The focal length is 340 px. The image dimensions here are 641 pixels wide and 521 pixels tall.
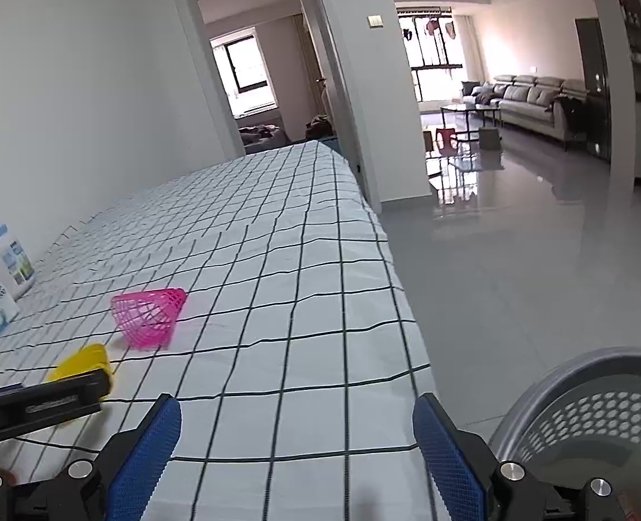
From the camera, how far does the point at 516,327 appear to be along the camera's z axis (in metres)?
1.163

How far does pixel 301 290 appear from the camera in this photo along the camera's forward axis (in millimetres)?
286

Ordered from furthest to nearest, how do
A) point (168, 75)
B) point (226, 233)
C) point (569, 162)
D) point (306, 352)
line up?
1. point (569, 162)
2. point (168, 75)
3. point (226, 233)
4. point (306, 352)

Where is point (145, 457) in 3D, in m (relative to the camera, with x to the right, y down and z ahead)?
(-0.050, 0.054, 0.076)

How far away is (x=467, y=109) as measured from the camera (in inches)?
177.00

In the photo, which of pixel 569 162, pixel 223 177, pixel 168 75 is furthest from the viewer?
pixel 569 162

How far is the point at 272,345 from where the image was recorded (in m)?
0.232

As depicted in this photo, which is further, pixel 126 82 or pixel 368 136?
pixel 368 136

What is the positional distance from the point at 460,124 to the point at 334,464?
503.8 centimetres

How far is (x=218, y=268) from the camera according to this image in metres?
0.363

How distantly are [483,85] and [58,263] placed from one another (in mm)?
6805

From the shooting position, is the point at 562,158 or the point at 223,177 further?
the point at 562,158

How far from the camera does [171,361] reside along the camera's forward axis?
0.779 ft

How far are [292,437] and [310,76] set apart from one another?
19.829 ft

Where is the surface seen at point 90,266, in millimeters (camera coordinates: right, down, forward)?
(-405, -4, 510)

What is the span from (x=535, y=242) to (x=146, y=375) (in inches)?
77.87

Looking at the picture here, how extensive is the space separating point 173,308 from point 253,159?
0.756 metres

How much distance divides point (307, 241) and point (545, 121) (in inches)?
179.31

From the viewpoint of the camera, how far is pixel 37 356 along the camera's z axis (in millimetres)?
293

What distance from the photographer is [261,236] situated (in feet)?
1.321

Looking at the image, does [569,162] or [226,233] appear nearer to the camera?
[226,233]

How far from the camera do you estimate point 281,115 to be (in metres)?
5.576

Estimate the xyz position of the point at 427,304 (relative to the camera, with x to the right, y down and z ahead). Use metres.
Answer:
(0.454, 0.175, 1.402)
